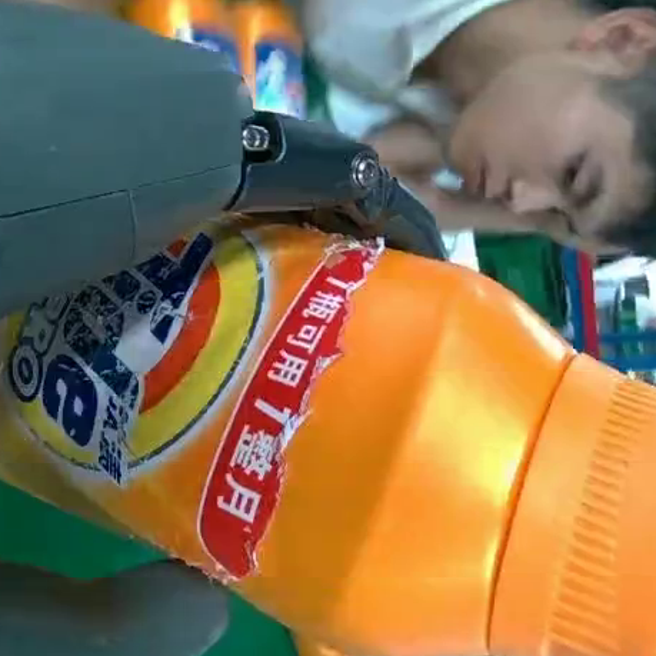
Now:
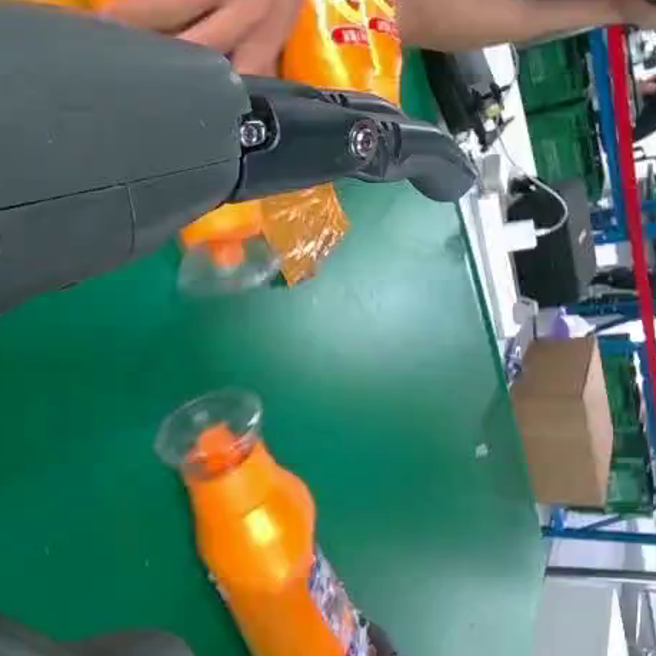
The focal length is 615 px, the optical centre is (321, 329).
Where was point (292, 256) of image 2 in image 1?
hidden
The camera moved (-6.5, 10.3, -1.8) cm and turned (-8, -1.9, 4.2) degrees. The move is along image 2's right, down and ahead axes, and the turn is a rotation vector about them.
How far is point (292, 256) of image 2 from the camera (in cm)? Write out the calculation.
Same point in image 1: hidden, so can't triangulate
Depth ≈ 47.0 cm
